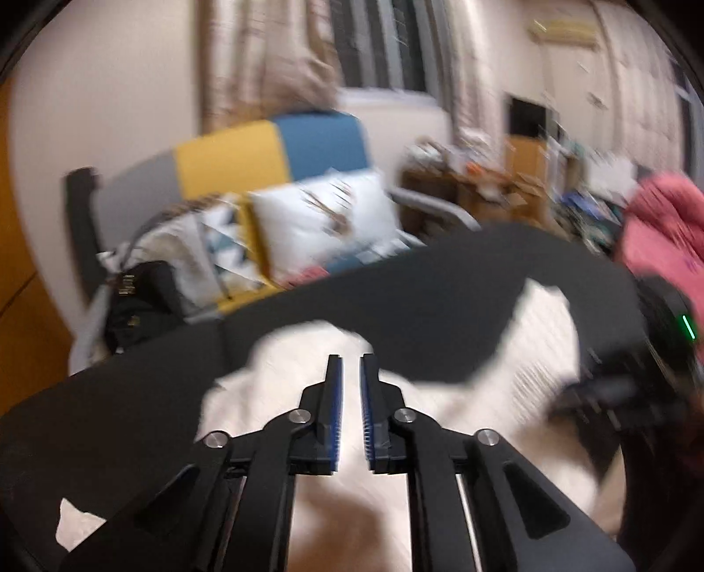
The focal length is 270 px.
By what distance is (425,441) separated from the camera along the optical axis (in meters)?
0.068

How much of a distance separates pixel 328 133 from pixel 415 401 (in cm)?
100.1

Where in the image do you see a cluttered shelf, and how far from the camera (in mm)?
(505,185), 1111 mm

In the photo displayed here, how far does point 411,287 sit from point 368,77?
4.437ft

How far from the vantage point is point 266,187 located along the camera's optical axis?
0.852 meters

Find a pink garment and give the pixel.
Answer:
(664,229)

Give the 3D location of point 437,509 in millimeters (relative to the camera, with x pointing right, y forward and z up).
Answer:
(21, 45, -48)

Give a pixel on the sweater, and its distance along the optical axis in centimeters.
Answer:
[281,387], 21.2 centimeters

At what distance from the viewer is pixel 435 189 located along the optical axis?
4.597 feet

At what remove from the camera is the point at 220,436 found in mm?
69

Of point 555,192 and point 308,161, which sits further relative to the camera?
point 555,192

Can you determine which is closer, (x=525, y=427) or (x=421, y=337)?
(x=525, y=427)

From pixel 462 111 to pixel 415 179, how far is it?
60.6 cm

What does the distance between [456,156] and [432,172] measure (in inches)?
6.39

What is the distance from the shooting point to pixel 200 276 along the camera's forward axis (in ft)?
2.366

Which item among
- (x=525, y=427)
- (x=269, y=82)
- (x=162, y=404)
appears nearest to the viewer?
(x=525, y=427)

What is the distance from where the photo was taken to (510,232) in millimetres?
601

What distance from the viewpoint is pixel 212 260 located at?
0.729m

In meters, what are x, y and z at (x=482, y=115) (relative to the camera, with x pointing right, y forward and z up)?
(0.831, 1.246, 1.093)

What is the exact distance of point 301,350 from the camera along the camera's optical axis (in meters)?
0.241
